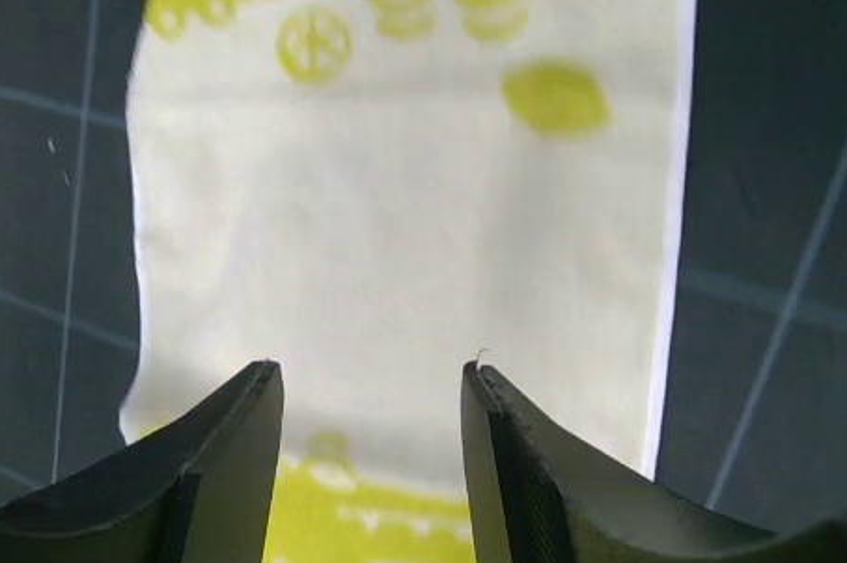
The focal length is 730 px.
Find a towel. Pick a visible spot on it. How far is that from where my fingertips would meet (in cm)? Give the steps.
Where the fingertips would meet: at (367, 378), depth ≈ 14.9 cm
Towel: at (409, 96), depth ≈ 29.3 cm
Ahead = object depth − fingertip depth = 29.3 − 14.9 = 14.4 cm
Right of the fingertips ≈ 1.4 cm
Down from the fingertips ≈ -9.6 cm
Straight-line distance = √(ahead² + right² + down²) = √(14.4² + 1.4² + (-9.6)²) = 17.4 cm
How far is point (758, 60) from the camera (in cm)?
24.6
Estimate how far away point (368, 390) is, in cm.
32.7
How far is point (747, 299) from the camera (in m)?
0.262
